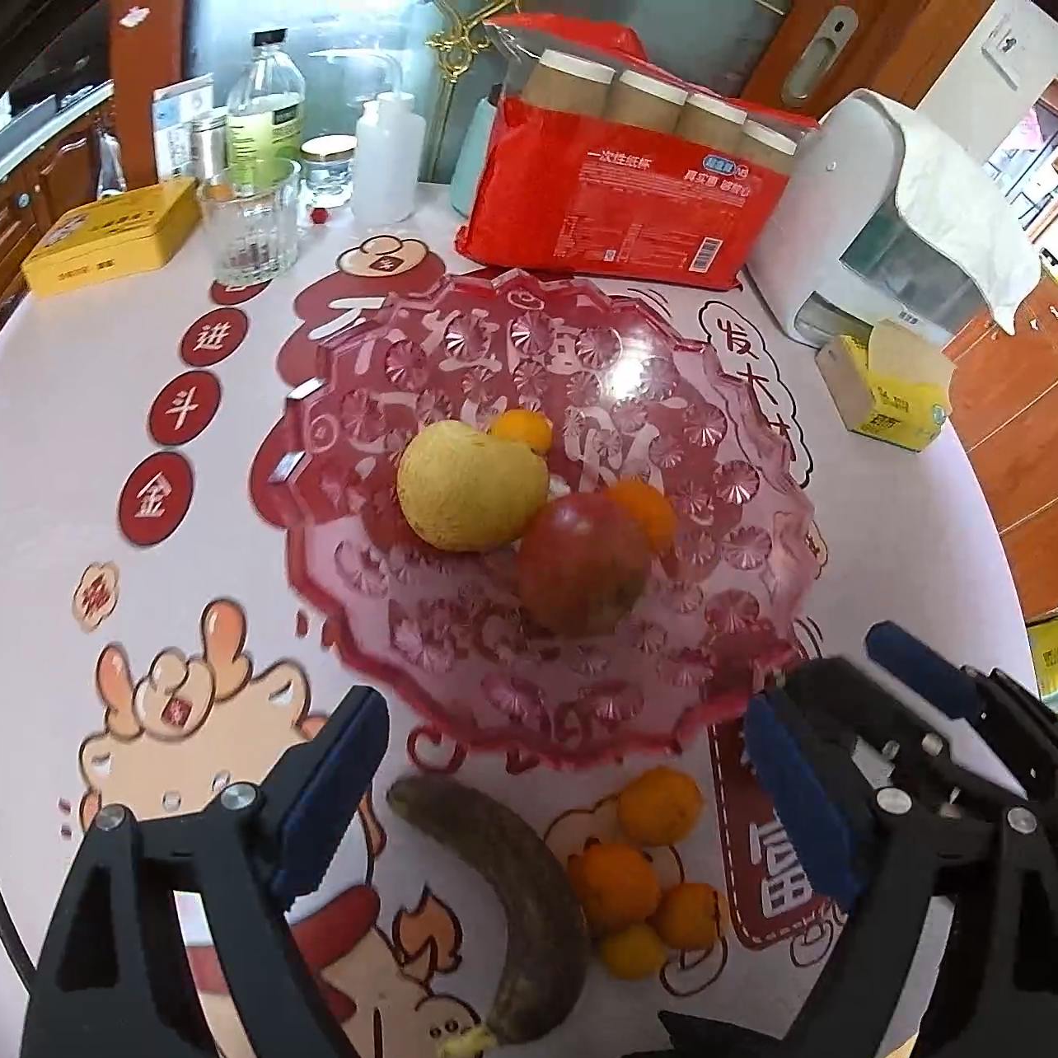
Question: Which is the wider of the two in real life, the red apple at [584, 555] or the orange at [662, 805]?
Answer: red apple

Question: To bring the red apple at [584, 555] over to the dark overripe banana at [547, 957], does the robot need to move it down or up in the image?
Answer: down

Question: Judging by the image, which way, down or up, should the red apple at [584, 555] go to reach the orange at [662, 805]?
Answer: down

